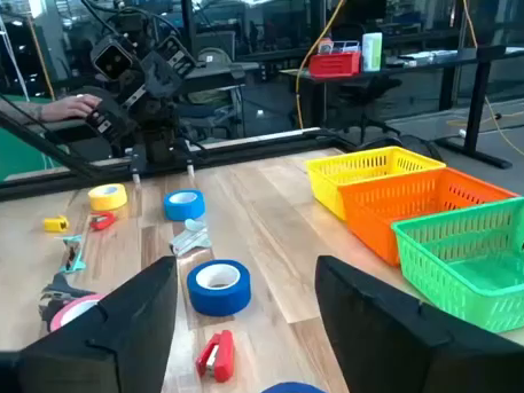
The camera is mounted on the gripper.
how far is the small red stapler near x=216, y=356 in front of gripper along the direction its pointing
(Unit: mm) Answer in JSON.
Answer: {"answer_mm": 131}
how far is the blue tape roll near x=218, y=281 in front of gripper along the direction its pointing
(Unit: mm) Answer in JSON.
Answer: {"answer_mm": 223}
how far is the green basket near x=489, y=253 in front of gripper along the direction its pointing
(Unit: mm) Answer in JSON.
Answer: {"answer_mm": 241}
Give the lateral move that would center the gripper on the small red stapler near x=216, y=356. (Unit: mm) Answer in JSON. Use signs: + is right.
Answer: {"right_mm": -12}
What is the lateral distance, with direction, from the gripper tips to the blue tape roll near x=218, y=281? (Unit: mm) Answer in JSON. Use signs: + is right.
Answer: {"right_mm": -11}
